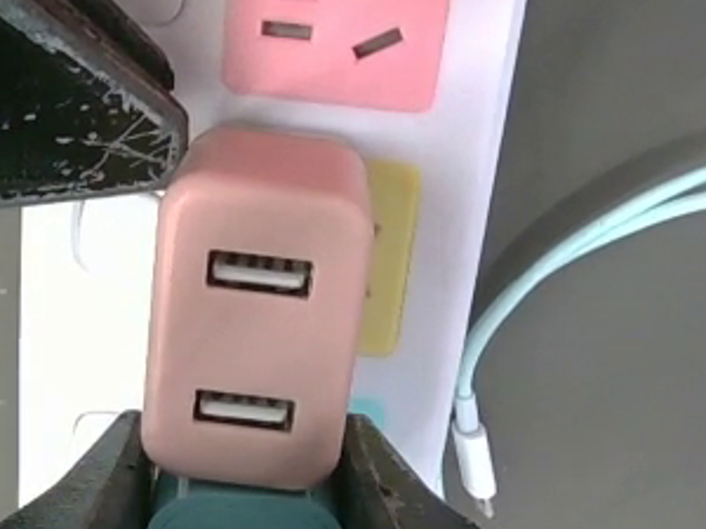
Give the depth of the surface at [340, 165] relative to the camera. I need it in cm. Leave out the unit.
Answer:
11.8
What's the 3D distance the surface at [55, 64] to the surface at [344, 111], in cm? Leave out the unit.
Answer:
5.1
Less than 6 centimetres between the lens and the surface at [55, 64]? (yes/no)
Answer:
no
